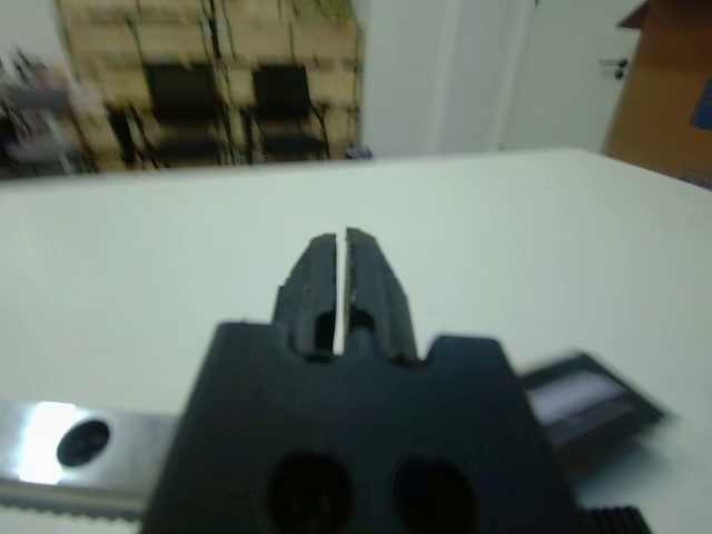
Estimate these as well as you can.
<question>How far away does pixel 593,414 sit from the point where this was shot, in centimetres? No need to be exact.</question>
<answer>It's about 17 cm away.</answer>
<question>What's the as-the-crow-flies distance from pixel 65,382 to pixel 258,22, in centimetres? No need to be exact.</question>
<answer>I'd say 293 cm.</answer>
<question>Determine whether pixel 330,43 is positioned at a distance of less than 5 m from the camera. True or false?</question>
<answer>True</answer>
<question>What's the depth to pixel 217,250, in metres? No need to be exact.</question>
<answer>That's 0.37 m.</answer>
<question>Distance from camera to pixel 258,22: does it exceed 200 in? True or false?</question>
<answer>False</answer>
